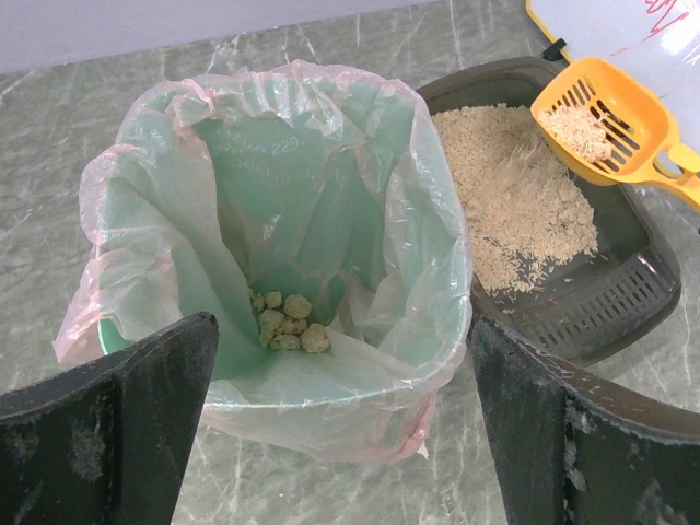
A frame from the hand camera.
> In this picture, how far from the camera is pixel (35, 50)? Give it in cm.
60.4 cm.
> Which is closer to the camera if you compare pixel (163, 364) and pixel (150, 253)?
Pixel (163, 364).
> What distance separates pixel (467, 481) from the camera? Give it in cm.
47.7 cm.
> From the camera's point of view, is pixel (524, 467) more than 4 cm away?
Yes.
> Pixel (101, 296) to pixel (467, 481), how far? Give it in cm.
39.5 cm.
